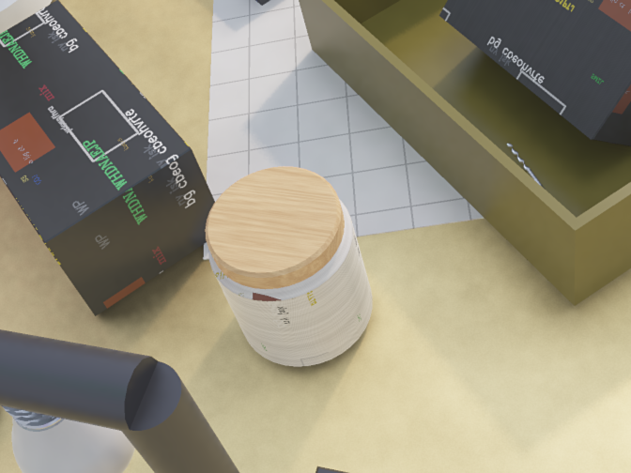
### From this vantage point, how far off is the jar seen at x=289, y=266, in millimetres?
532 mm

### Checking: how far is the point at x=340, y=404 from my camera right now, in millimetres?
589 mm

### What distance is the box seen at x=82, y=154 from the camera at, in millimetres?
634 mm

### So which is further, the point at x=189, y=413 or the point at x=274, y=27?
the point at x=274, y=27

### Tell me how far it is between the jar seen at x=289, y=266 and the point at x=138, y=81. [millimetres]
323 mm

